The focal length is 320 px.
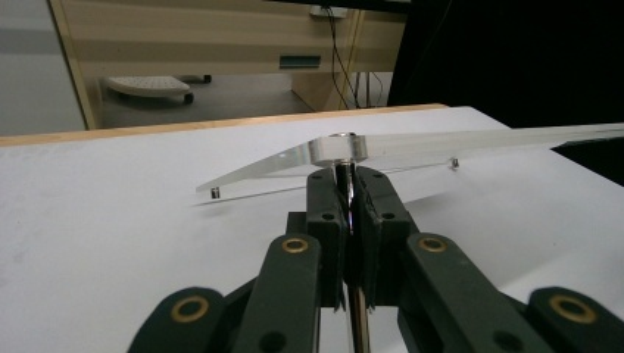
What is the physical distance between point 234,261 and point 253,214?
55 mm

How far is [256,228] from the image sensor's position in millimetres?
278

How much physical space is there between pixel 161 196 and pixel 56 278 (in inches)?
3.93

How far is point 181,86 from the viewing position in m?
1.702

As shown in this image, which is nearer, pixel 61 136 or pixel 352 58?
pixel 61 136

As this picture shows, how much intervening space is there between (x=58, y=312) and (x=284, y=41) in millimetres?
1388

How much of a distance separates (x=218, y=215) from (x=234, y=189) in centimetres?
4.0

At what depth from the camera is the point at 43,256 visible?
226 millimetres

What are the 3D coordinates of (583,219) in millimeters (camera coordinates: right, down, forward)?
(308, 49, 360)

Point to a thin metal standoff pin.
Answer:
[349,193]

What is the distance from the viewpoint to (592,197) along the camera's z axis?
1.324ft

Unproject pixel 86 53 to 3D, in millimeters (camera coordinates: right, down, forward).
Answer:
(-790, -431, 1106)

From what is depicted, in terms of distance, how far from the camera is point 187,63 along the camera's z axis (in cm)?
128.6

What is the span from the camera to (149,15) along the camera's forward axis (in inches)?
44.41

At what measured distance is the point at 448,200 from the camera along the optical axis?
352mm

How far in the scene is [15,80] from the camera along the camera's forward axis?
3.323ft

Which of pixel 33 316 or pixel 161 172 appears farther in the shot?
pixel 161 172

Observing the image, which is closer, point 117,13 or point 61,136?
point 61,136
